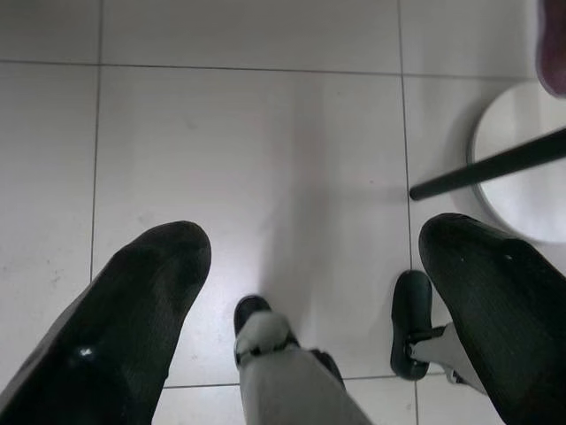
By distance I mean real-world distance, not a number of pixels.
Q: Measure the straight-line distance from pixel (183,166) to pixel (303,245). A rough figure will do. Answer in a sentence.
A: Between pixel (183,166) and pixel (303,245), the distance is 253 mm.
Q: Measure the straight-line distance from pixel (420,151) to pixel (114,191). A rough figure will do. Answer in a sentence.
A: Between pixel (420,151) and pixel (114,191), the distance is 556 mm.
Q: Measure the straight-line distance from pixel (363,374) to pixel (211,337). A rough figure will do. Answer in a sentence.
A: Between pixel (363,374) and pixel (211,337), the distance is 274 mm.
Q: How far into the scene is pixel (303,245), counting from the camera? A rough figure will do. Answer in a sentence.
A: The distance from the camera to pixel (303,245) is 642 mm.
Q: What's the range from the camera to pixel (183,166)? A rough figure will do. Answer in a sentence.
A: From the viewpoint of this photo, pixel (183,166) is 631 mm away.
